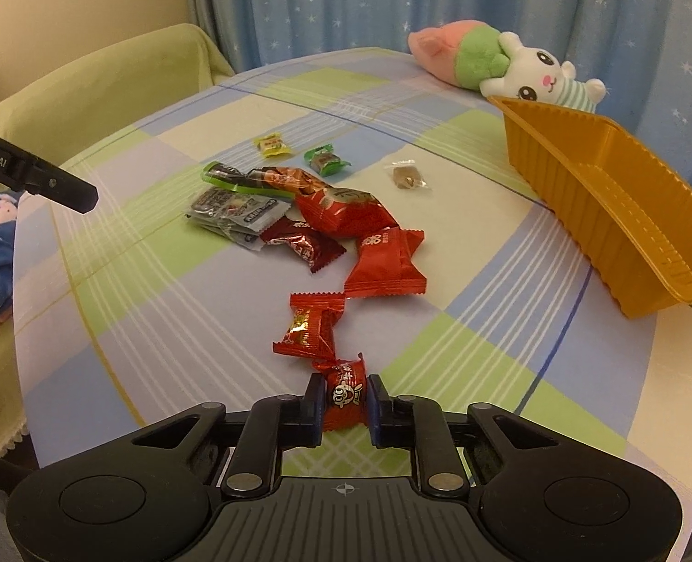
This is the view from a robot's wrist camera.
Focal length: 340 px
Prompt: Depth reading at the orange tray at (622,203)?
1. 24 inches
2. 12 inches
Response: 2. 12 inches

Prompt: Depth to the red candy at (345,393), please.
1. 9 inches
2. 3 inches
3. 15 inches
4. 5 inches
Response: 4. 5 inches

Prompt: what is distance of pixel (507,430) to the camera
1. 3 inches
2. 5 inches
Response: 1. 3 inches

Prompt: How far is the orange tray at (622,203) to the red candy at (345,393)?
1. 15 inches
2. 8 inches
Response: 1. 15 inches

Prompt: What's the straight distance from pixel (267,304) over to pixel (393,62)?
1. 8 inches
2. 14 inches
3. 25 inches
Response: 3. 25 inches

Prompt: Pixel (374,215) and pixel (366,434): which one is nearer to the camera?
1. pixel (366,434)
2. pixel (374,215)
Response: 1. pixel (366,434)

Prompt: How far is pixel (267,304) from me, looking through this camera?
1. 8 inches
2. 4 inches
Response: 1. 8 inches

